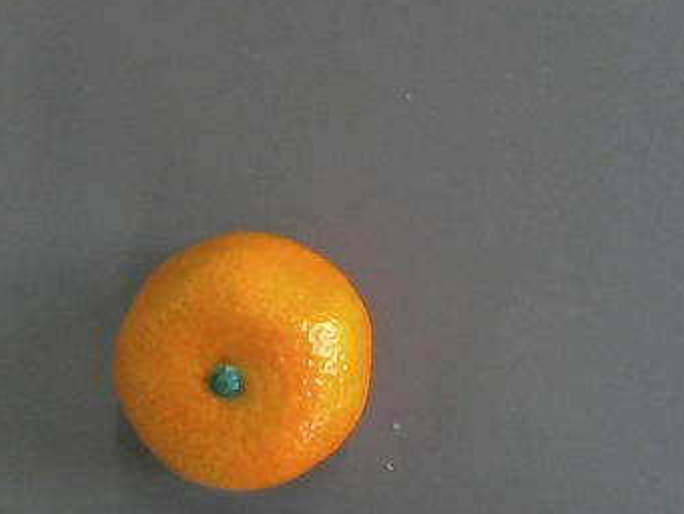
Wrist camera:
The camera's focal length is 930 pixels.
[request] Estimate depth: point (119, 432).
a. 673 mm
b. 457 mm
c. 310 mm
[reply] c
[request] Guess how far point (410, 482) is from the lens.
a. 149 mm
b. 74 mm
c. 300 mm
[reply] c
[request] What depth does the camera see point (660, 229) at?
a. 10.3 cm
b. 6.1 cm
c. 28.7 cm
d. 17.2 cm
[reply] c
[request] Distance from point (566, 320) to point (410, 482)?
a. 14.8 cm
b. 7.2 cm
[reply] b
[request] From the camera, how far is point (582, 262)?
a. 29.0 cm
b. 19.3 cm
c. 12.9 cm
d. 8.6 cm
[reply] a
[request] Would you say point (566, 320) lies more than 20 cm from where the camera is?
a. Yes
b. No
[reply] a
